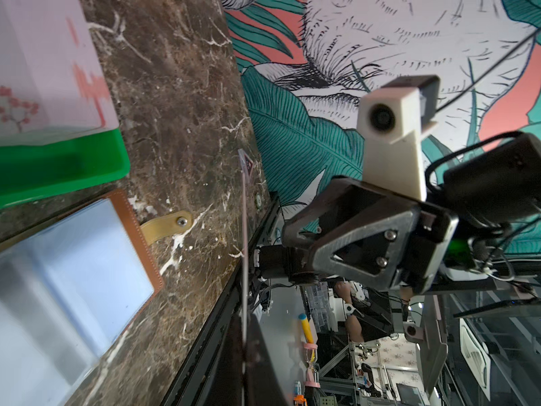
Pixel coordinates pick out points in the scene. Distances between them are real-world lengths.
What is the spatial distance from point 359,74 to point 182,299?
24.51 inches

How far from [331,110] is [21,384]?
2.264 ft

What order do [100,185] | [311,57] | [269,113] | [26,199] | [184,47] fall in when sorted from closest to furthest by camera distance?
[26,199], [100,185], [184,47], [311,57], [269,113]

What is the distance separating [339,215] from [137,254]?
189 mm

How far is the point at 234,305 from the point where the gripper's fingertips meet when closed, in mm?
303

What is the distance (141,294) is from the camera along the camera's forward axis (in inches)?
7.78

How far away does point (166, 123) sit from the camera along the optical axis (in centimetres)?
27.5

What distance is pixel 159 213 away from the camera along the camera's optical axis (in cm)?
24.3

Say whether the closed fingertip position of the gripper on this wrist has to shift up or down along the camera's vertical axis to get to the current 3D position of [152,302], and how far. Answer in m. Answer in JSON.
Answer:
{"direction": "down", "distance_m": 0.046}

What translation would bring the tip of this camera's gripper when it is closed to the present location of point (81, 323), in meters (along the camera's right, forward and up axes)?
(-0.120, 0.051, -0.031)

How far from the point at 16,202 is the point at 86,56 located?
0.102 metres

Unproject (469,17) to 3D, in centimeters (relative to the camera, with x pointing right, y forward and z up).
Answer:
(41.5, 52.7, 36.5)

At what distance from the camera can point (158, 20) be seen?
28.7 centimetres

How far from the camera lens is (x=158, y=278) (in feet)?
0.732

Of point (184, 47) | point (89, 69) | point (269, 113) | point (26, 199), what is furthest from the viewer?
point (269, 113)

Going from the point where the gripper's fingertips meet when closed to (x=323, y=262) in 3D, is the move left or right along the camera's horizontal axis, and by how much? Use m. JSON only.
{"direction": "right", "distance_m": 0.048}

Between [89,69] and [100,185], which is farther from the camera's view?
[100,185]

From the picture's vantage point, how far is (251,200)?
1.705 ft

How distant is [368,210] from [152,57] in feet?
0.964

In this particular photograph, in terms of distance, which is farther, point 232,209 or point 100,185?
point 232,209

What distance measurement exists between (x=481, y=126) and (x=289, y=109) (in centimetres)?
44.6

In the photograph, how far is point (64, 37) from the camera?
0.413ft

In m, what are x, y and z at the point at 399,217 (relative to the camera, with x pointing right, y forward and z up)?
(0.086, 0.168, -0.009)

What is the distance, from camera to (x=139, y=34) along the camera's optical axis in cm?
24.8

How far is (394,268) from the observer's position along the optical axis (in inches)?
7.34

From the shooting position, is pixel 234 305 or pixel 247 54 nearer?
pixel 234 305

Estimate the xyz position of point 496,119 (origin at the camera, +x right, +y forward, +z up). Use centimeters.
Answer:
(50.6, 58.1, 17.7)
